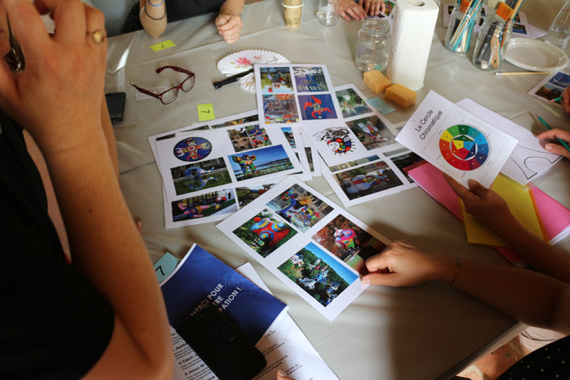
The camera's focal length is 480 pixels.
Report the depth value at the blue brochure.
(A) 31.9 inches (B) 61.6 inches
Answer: A
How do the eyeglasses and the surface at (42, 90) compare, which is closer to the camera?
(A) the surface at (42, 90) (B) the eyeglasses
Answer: A
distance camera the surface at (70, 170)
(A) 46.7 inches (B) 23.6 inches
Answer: B
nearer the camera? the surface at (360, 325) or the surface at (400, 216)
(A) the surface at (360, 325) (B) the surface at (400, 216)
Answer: A
